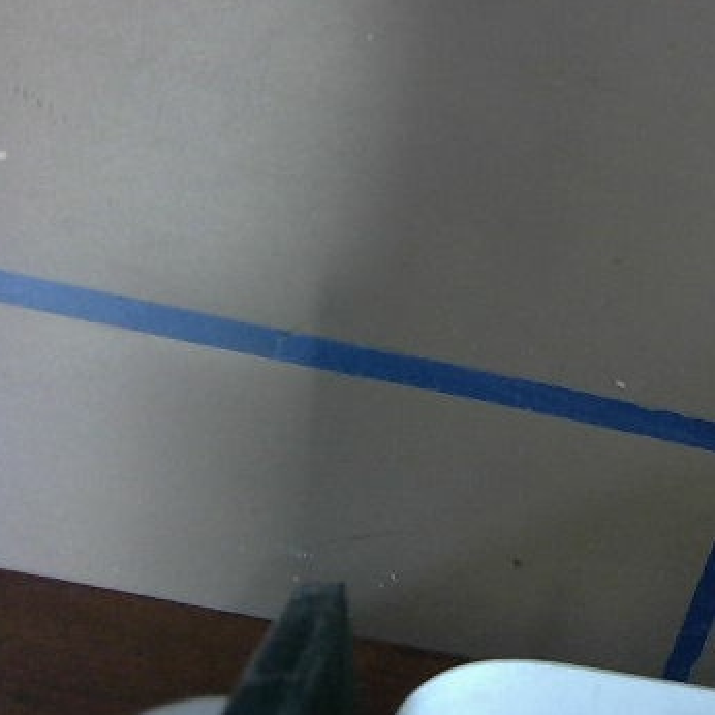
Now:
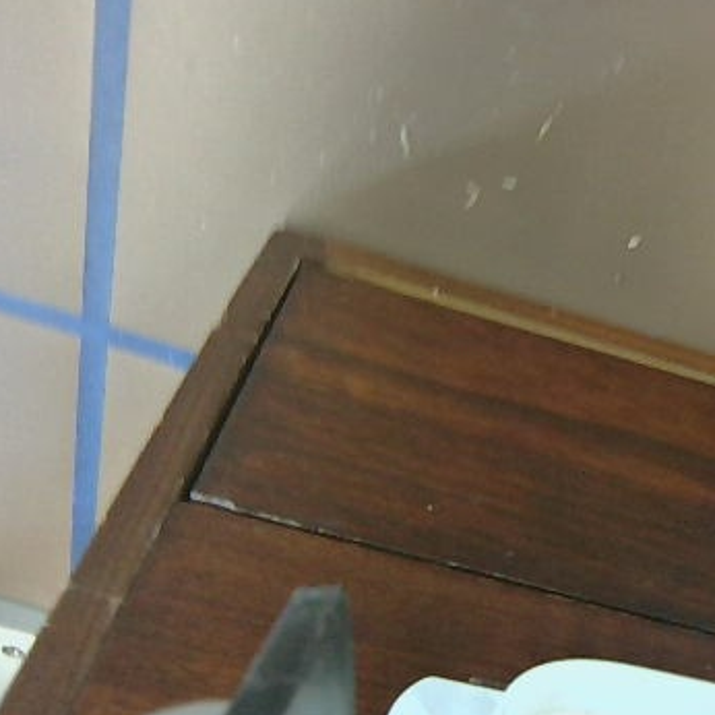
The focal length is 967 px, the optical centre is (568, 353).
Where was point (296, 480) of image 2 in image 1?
out of view
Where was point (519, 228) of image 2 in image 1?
hidden
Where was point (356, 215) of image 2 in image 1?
hidden
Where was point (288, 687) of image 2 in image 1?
on the gripper
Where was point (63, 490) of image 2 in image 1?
out of view
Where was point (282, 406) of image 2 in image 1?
out of view
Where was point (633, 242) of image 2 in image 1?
hidden
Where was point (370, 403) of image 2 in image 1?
out of view
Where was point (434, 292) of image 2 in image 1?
out of view
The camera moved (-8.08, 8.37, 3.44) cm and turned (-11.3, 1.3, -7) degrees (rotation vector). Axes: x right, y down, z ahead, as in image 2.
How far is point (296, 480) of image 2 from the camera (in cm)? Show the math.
In image 1: out of view, so can't triangulate
Estimated depth ≈ 24.4 cm
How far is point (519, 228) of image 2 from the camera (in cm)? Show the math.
In image 1: hidden, so can't triangulate
Estimated depth ≈ 31.2 cm
